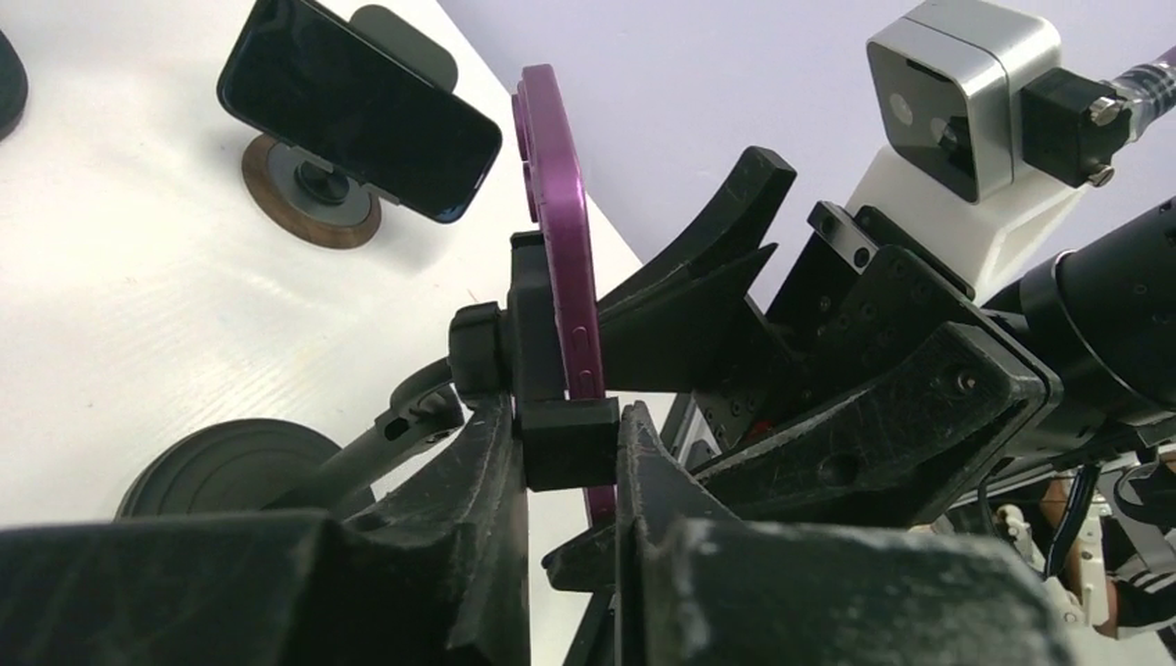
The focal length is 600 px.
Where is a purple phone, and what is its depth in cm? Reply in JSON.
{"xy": [556, 201], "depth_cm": 11.5}
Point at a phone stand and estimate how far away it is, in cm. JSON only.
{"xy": [312, 200], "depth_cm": 39.2}
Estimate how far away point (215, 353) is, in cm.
30.7
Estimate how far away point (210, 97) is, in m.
0.38
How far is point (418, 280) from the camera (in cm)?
44.2
